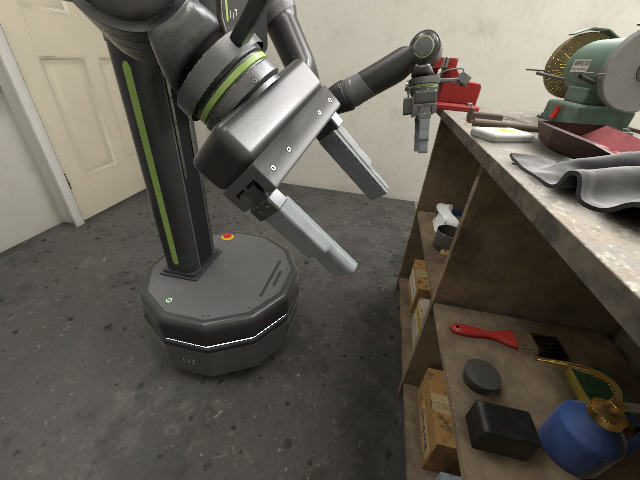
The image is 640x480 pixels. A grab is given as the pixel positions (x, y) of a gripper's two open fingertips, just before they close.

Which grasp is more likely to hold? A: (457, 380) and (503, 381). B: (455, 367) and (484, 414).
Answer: A

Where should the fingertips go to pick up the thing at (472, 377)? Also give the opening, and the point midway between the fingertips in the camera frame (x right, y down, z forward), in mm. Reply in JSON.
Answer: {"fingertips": [[457, 364], [503, 396]], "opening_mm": 82, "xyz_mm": [292, 256, 530]}

